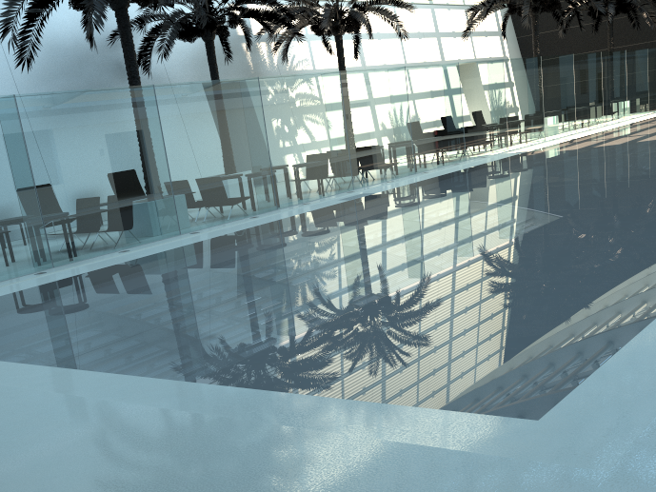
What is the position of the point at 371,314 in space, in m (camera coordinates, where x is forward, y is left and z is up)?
(7.25, -0.38, -0.60)

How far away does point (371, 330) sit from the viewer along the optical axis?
21.9 feet

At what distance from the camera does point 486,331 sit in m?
6.21

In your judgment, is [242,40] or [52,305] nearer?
[52,305]

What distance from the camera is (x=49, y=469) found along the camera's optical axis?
4.37m

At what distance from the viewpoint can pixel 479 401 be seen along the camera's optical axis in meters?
4.73

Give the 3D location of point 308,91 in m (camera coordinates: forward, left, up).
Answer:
(18.59, 0.44, 3.25)

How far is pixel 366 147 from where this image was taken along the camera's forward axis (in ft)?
66.8

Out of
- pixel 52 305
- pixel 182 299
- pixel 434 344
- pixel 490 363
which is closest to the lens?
pixel 490 363

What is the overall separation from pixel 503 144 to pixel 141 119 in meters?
14.4

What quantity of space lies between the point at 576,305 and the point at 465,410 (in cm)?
240

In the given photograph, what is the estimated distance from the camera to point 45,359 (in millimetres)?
7201

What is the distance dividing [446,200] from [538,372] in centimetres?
1049

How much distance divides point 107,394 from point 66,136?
8.63m

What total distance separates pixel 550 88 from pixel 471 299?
23.4 meters

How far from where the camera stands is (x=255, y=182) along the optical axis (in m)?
17.1

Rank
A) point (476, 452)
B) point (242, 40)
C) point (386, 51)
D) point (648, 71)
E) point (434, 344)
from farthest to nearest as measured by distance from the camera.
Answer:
1. point (648, 71)
2. point (386, 51)
3. point (242, 40)
4. point (434, 344)
5. point (476, 452)

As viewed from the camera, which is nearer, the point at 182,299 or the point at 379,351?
the point at 379,351

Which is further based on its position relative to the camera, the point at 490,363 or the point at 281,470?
the point at 490,363

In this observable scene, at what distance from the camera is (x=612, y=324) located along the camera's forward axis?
5970mm

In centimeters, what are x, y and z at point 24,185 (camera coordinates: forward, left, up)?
(1285, 465, 92)

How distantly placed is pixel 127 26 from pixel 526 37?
3079cm

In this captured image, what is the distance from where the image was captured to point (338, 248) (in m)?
11.4
